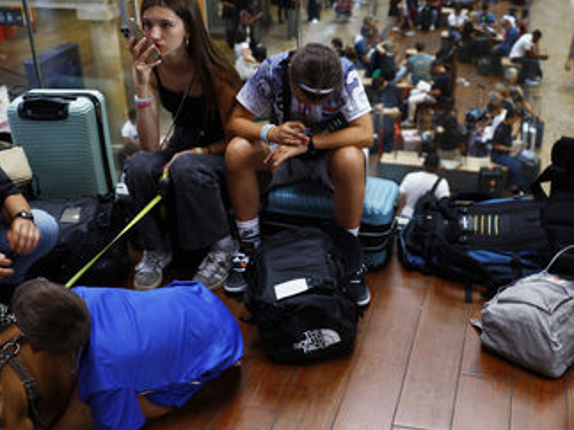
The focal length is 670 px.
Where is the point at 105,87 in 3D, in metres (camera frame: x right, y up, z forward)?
(-1.30, 0.93, 5.06)

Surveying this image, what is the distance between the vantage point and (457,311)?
9.35ft

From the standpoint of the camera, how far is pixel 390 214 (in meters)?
3.03

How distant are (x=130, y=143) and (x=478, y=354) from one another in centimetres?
244

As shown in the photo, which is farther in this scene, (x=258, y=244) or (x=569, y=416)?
(x=258, y=244)

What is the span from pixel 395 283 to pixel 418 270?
0.47ft

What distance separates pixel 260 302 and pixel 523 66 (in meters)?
2.29

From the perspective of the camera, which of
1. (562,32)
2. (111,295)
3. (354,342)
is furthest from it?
(562,32)

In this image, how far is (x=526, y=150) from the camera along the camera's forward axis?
12.4 feet

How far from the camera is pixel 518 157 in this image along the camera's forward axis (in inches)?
150

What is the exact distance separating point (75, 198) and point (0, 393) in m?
1.34

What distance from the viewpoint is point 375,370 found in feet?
8.42

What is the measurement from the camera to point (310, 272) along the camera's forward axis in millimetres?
2648

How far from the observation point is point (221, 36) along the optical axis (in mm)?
3626

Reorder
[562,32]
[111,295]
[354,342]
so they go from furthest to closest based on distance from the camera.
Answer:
[562,32] > [354,342] > [111,295]

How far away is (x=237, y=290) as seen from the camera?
3014mm

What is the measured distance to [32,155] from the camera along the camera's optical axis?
129 inches

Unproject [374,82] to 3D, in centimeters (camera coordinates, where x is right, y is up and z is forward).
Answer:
(50, 75, 377)

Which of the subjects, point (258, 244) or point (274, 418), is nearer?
point (274, 418)

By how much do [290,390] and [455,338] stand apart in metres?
0.71

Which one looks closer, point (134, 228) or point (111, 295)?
point (111, 295)

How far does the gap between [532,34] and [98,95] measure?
7.66 ft

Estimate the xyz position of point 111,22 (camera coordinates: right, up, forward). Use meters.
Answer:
(-0.99, 1.10, 3.95)
